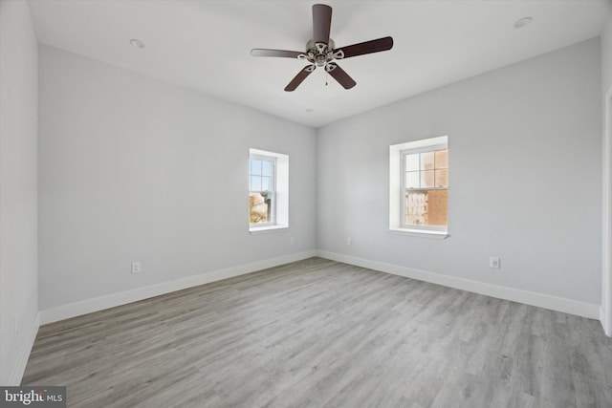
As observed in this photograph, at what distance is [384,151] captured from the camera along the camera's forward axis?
13.8 ft

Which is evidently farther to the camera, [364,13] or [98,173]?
[98,173]

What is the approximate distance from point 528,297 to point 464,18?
3.00 m

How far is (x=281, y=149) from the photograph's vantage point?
4.66 m

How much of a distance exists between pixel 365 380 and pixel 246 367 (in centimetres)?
85

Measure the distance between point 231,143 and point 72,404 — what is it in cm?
327

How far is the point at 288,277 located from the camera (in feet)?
12.7

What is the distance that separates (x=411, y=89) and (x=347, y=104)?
98 centimetres

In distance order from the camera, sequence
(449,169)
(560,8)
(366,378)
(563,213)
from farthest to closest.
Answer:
(449,169)
(563,213)
(560,8)
(366,378)

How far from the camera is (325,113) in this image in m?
4.44

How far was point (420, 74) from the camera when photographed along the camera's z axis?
310cm

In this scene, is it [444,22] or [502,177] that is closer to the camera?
[444,22]

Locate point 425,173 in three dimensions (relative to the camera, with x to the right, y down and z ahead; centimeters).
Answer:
(190, -49, 395)

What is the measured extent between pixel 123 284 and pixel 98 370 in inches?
52.7

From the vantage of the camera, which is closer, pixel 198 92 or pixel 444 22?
pixel 444 22

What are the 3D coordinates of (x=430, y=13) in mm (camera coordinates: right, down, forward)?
(1060, -1616, 2105)

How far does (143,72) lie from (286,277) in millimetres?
3334

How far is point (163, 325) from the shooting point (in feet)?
7.93

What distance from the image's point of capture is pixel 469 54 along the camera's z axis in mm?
2717

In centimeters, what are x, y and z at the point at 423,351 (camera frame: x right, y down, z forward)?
(94, 118, 199)

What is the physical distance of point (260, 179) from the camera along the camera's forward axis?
4.65 metres

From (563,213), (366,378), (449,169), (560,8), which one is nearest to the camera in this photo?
(366,378)

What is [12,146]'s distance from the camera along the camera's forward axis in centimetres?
161
